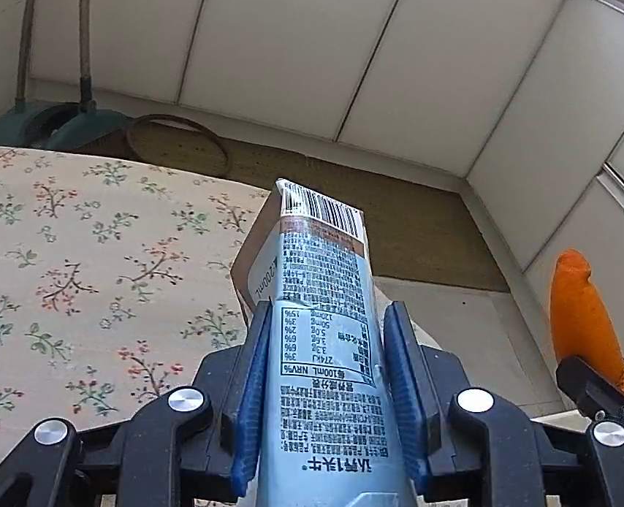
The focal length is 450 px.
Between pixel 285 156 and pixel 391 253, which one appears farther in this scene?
pixel 285 156

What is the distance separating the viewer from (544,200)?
911 mm

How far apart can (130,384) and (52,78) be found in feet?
2.922

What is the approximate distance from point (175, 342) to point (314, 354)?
11.65 inches

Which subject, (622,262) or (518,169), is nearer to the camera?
(622,262)

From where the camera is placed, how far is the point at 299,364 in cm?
9.9

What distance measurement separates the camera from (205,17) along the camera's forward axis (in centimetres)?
84.5

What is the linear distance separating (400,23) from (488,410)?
993mm

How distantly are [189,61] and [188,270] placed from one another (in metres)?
0.679

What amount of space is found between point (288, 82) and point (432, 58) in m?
0.347

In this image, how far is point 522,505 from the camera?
54mm

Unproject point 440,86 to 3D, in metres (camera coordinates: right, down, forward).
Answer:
(0.313, -0.405, 1.018)

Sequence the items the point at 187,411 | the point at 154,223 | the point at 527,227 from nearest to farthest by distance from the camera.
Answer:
the point at 187,411 → the point at 154,223 → the point at 527,227

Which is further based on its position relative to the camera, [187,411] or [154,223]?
[154,223]

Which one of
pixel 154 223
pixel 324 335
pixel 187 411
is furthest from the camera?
pixel 154 223

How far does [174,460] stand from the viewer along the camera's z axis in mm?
66

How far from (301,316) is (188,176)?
1.433 ft

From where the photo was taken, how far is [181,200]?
18.76 inches

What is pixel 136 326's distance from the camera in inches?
14.25

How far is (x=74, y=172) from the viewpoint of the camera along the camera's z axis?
44.1 centimetres

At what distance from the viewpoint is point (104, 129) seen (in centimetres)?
80.8

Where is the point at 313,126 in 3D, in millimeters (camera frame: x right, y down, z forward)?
(1, -310, 1072)

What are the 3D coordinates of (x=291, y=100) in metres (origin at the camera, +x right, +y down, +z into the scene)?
(-0.049, -0.358, 1.016)
